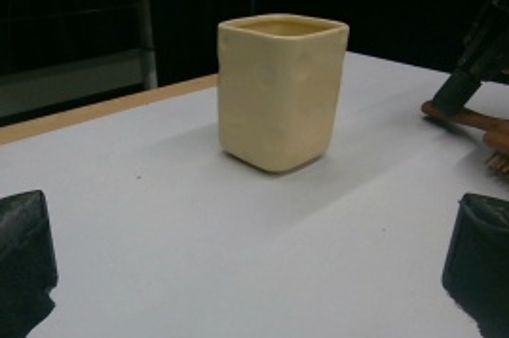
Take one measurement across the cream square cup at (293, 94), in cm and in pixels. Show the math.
Physical size ≈ 9.8 cm
Opposite edges: (218, 84), (337, 101)
Size in the image = √((337 - 218)² + (101 - 84)²) = 120 px
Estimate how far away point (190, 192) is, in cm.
32.8
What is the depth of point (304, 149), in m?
0.343
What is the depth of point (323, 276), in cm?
25.0
